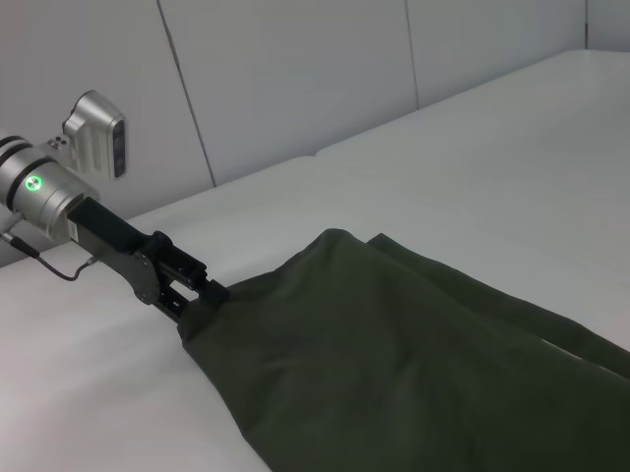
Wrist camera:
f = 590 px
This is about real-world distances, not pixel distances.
1. Between the spot at pixel (596, 440) and the spot at pixel (547, 331), how far is it? Answer in a sentence.
Taking depth into account, the spot at pixel (547, 331) and the spot at pixel (596, 440) are 10.8 centimetres apart.
2. Find how much deeper the spot at pixel (303, 60) is than the spot at pixel (547, 331) in this image. Answer in a sentence.
Depth-wise, the spot at pixel (303, 60) exceeds the spot at pixel (547, 331) by 45.2 centimetres.
3. Would you say the spot at pixel (578, 179) lies more than 100 centimetres from where the camera is? Reply YES or NO.
NO
